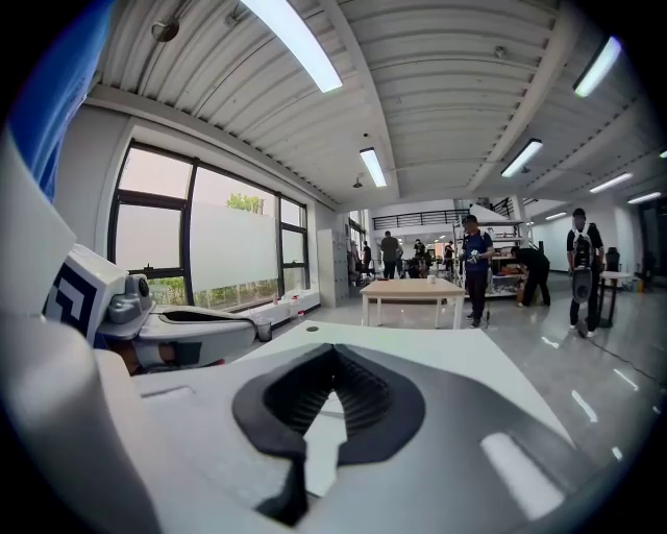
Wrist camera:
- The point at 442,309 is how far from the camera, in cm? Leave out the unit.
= 275.8
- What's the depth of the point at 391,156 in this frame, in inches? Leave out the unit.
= 82.2
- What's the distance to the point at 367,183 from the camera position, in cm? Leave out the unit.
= 341.3
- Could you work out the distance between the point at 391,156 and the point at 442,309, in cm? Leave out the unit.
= 293.7
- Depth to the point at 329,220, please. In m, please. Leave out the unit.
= 4.381
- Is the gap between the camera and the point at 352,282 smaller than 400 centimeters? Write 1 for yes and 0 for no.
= 0
